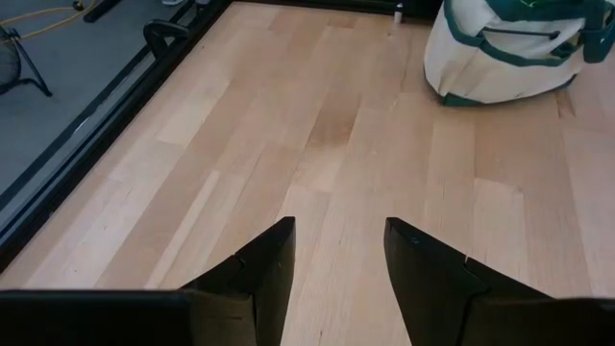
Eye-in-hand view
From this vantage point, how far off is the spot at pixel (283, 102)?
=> 41.5 cm
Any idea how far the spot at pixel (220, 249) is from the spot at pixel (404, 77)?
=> 32.5 cm
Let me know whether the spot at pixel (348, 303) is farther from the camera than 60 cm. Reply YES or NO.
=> NO
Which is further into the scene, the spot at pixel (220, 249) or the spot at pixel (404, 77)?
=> The spot at pixel (404, 77)
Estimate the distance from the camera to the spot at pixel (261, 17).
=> 54.1 cm
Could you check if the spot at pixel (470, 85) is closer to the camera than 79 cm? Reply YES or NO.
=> YES
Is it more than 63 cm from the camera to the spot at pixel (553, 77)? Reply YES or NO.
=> NO
